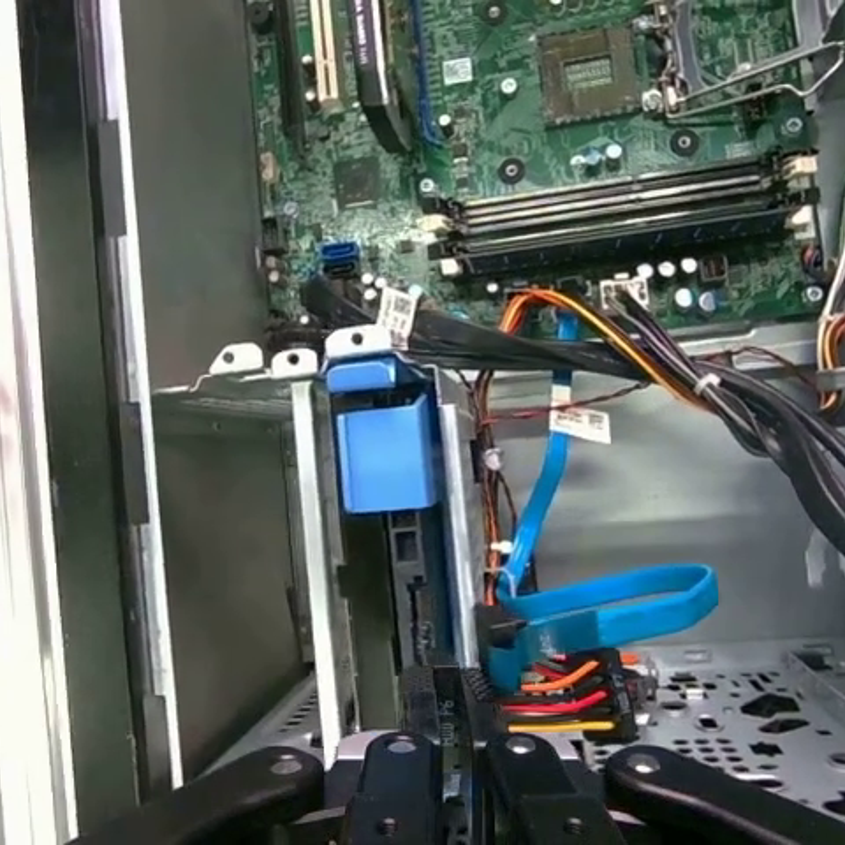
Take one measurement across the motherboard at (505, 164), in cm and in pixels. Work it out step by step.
Physical span: about 24.2 cm
Opposite edges: (259, 164), (814, 164)
Span in the image = 814 - 259 = 555 px
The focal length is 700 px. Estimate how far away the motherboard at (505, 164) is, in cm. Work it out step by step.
Distance from the camera = focal length * physical span / span in the image = 700 * 24.2 / 555 = 30.5 cm
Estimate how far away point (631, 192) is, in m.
0.299
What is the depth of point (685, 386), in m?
0.247
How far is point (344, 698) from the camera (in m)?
0.188
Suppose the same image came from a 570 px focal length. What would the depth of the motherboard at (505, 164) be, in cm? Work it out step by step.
Distance from the camera = focal length * physical span / span in the image = 570 * 24.2 / 555 = 24.9 cm
